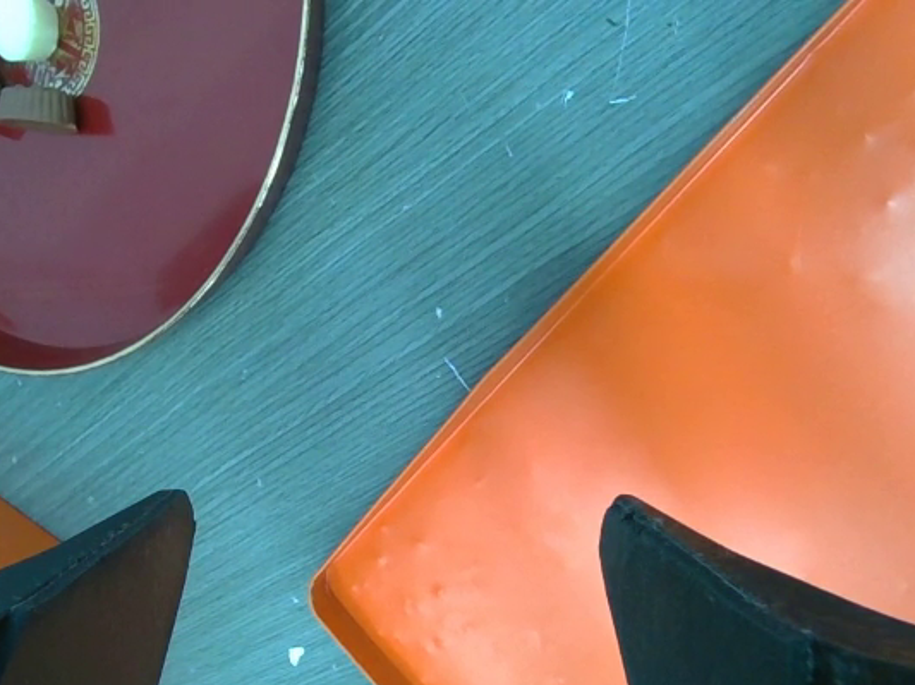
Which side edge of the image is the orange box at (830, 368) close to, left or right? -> right
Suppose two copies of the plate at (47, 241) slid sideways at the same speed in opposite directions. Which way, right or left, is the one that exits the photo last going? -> right
